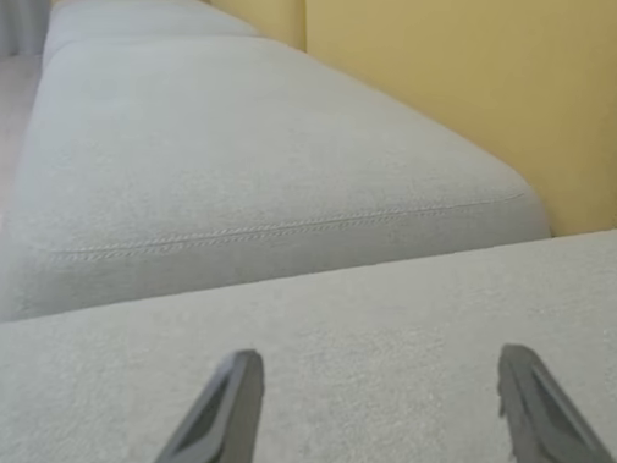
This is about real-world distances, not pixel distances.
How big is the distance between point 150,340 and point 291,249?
0.803 feet

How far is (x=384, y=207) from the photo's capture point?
0.589 m

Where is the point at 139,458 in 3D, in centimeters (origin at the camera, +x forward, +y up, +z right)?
(23.1, -8.9, -6.6)

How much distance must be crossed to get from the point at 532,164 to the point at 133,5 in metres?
1.720

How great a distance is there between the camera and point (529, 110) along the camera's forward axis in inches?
28.85

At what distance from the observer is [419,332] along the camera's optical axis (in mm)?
306

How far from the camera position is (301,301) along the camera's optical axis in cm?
35.4

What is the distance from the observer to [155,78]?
966 millimetres

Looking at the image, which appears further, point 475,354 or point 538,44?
point 538,44

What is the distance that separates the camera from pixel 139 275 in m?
0.518

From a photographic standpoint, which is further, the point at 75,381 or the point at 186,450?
the point at 75,381

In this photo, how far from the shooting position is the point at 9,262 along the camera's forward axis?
545 millimetres

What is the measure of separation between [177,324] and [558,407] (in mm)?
279

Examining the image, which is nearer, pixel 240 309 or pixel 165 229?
pixel 240 309

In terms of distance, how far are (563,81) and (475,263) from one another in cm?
38.2

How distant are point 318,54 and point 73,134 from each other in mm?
847

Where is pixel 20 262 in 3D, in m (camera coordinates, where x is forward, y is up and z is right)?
(0.532, -0.028, -0.242)

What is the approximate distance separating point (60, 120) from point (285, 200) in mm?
390

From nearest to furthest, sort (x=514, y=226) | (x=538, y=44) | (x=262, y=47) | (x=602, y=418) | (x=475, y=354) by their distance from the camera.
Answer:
(x=602, y=418) < (x=475, y=354) < (x=514, y=226) < (x=538, y=44) < (x=262, y=47)

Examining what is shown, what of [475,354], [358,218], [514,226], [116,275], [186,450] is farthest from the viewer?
[514,226]

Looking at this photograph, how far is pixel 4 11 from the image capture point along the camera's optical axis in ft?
10.952

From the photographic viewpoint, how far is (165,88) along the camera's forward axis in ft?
2.959

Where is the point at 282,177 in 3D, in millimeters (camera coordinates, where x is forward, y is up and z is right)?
(607, 51, -23)
